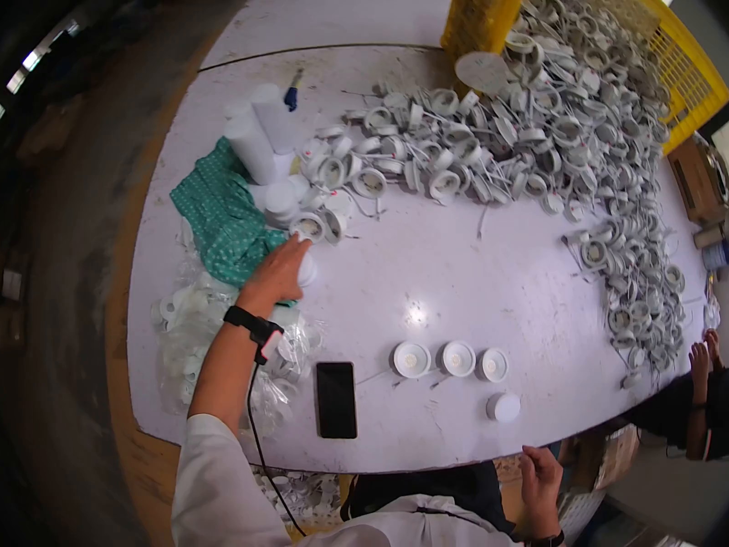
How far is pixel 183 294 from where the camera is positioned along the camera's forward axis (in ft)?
1.622

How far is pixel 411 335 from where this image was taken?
0.545 meters

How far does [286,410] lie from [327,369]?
4.75 inches

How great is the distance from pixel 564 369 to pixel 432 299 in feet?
1.287

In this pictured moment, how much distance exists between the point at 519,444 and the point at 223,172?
3.227 feet

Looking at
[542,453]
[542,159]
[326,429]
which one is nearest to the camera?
[542,453]

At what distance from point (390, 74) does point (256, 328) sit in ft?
2.595

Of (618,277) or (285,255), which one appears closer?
(285,255)

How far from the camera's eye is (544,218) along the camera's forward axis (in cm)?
59.1

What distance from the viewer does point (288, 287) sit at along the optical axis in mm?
435

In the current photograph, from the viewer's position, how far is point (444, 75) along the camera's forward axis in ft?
2.339

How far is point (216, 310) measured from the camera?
1.620 ft

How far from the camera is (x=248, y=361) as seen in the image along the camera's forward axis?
1.129 ft

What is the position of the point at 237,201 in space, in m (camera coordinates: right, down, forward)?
(-0.292, -0.164, 0.585)

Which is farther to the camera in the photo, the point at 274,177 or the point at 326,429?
the point at 274,177

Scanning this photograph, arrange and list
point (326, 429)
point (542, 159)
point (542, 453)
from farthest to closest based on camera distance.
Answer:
point (542, 159) > point (326, 429) > point (542, 453)

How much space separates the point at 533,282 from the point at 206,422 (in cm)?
67.4

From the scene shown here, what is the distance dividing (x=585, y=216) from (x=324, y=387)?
0.789 meters

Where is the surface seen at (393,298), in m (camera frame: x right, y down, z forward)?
(0.057, 0.051, 0.561)

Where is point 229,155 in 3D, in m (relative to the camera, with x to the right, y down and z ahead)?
(-0.359, -0.311, 0.633)

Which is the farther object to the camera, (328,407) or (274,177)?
(274,177)

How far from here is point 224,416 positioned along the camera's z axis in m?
0.282

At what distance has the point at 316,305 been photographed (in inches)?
21.91
